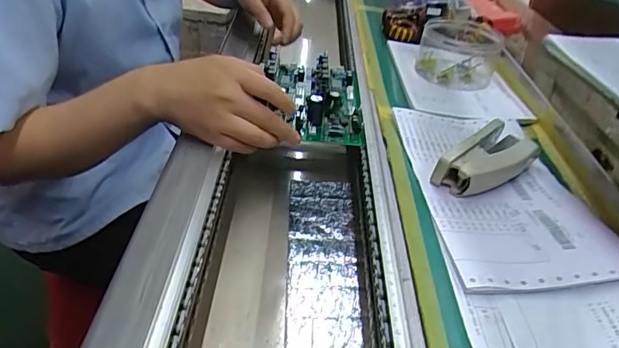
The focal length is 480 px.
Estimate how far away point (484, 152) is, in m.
0.418
